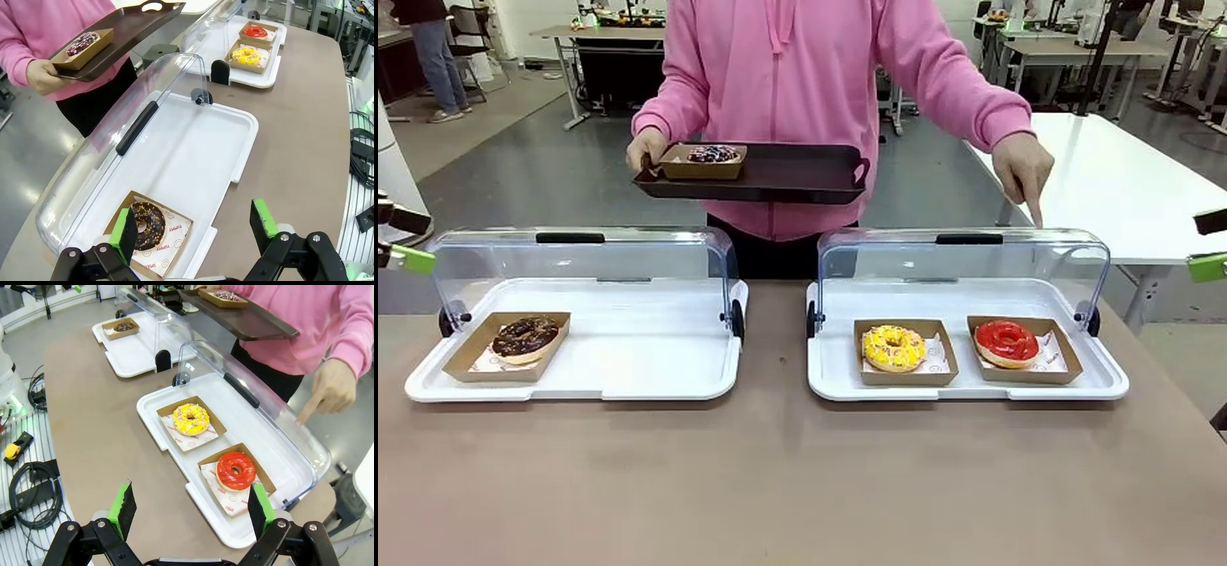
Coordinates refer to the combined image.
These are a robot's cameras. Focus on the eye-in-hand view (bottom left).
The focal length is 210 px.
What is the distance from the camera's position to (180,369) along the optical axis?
0.556 m

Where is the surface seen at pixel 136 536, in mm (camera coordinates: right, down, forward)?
(-103, 219, 388)

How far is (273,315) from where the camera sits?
57.0 centimetres

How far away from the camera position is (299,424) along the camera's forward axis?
0.356 metres

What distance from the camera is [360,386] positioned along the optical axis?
237.7 cm

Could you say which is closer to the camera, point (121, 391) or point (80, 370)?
point (121, 391)

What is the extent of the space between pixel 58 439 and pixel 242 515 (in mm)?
503

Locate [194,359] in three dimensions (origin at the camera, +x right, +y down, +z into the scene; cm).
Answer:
(1.7, -17.7, 51.1)

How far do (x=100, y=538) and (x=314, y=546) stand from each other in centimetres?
9.6

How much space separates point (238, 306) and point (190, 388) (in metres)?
0.344

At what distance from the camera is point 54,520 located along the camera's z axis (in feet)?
1.640

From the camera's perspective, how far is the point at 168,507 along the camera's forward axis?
16.98 inches

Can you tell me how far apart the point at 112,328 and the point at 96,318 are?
2450 mm

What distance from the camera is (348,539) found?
26.18 inches

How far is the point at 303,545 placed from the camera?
8.1 cm

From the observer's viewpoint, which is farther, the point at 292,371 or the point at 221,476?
the point at 292,371

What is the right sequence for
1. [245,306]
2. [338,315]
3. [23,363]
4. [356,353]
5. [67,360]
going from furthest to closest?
[23,363] > [67,360] > [245,306] > [338,315] > [356,353]

